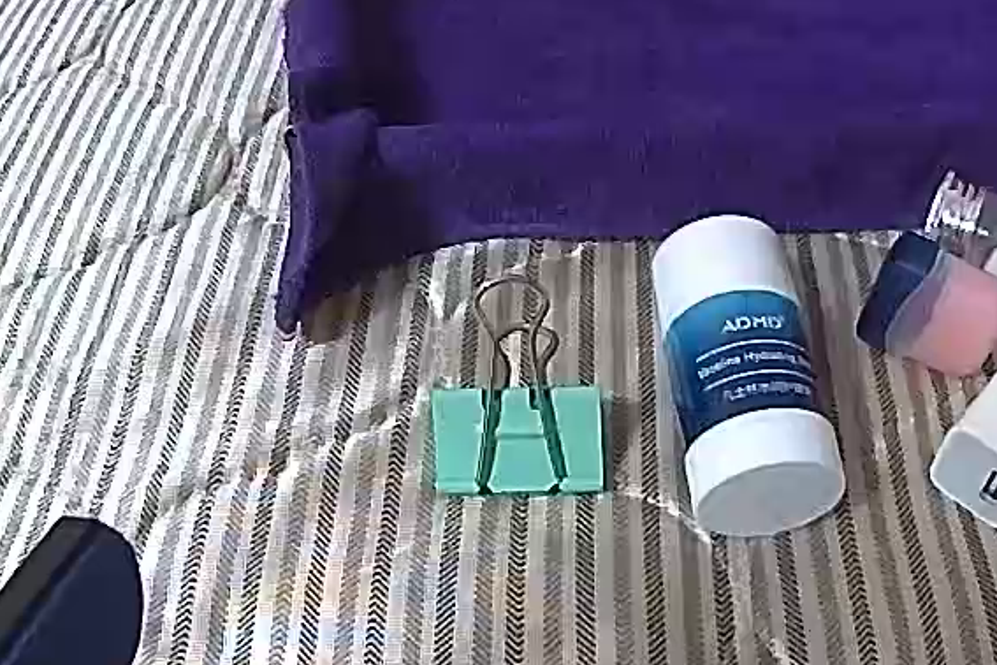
Seen from the camera, does reaching the binder clip from its right put the hand between the white tube and the binder clip?

Yes.

The arm nudges the white tube directly toward the binder clip. In which image direction does the white tube move, left or right?

Left.

Would a gripper entering from the left border of the photo reach the purple towel tray seen at [756, 0] sooner than one entering from the right border?

No.

